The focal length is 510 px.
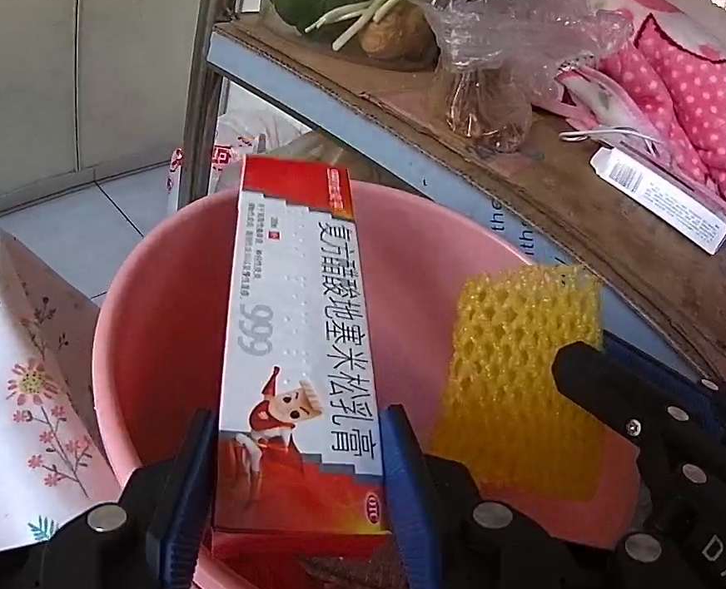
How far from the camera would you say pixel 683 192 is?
349 mm

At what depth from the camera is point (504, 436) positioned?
0.531 ft

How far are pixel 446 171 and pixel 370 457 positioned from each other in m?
0.280

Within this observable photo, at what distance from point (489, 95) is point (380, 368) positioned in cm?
22.0

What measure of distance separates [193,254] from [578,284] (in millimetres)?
156

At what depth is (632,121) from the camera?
43.0 cm

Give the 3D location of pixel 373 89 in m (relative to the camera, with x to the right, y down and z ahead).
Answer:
(0.011, -0.166, 0.393)

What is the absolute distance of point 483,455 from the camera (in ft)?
0.529

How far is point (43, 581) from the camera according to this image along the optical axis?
53 millimetres

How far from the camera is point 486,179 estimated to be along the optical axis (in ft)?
1.109

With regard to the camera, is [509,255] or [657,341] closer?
[509,255]

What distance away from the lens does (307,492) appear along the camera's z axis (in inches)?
4.09

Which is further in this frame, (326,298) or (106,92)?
(106,92)

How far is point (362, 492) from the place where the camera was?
0.354 ft

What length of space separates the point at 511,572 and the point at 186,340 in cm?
18.9

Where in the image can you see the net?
(514, 378)

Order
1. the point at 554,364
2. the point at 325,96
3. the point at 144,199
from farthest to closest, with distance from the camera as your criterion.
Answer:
the point at 144,199 → the point at 325,96 → the point at 554,364

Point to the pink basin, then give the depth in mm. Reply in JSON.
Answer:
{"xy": [138, 310], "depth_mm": 176}

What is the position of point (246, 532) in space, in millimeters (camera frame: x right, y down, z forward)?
(-23, 49, 96)
